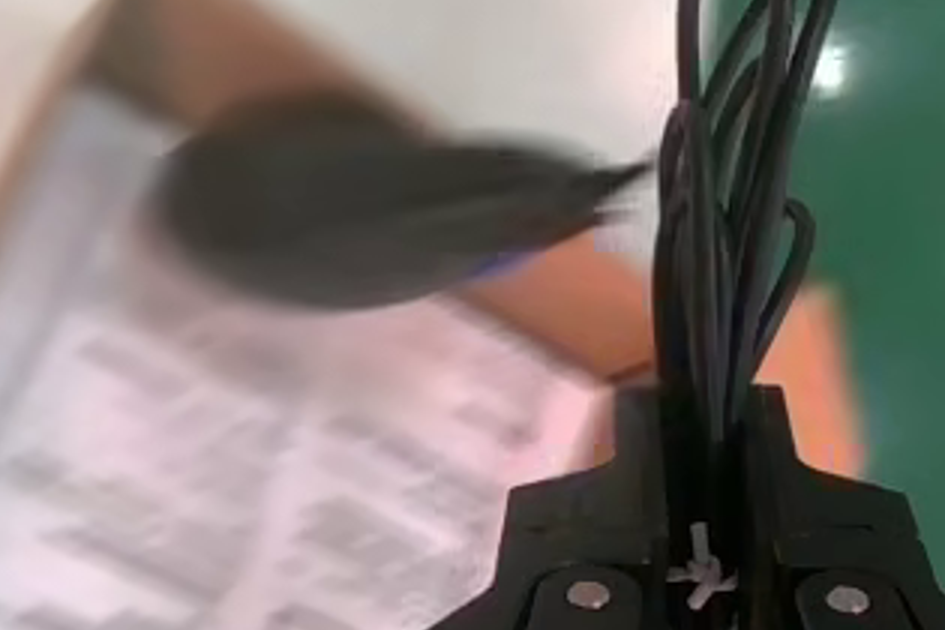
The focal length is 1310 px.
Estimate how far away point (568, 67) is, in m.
0.410
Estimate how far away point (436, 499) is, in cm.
33.4
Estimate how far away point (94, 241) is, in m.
0.294
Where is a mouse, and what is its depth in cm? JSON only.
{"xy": [352, 202], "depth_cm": 28.7}
